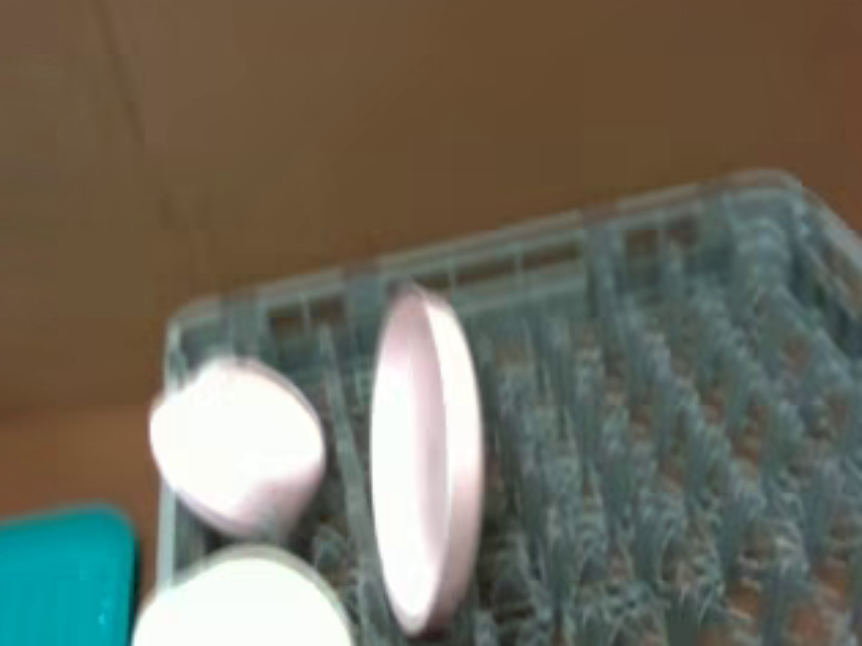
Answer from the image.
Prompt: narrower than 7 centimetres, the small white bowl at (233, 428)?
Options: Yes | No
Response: No

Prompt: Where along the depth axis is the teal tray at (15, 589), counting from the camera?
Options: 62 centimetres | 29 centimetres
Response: 62 centimetres

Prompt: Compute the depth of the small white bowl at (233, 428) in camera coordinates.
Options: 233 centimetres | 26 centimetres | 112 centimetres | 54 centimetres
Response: 54 centimetres

